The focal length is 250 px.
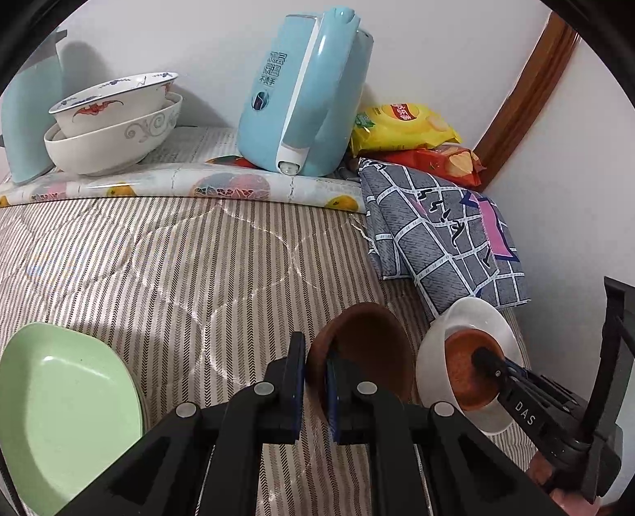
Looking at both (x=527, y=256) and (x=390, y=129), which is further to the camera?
(x=527, y=256)

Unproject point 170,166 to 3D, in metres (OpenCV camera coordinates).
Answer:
(-0.157, -0.101, 0.225)

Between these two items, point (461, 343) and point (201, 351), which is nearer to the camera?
point (201, 351)

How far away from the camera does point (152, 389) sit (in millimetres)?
124

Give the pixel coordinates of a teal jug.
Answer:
[27, 122]

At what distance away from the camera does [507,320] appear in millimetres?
285

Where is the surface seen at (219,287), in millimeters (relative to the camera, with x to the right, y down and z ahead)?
(-77, 22, 187)

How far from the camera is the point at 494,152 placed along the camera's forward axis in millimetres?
421

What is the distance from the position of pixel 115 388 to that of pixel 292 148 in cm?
26.3

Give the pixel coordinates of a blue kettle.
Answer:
(304, 94)

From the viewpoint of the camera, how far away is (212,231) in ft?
0.71

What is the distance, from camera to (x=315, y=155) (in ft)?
0.88

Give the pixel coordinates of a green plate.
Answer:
(63, 408)

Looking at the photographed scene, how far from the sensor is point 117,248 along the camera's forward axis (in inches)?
6.82

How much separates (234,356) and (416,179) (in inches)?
10.15

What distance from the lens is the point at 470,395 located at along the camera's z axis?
15.2cm

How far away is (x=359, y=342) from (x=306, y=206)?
184 mm

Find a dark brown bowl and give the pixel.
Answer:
(369, 347)

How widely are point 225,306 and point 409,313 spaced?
0.555 feet

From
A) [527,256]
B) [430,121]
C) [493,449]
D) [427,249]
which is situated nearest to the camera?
[493,449]

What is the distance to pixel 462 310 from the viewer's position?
0.18 meters
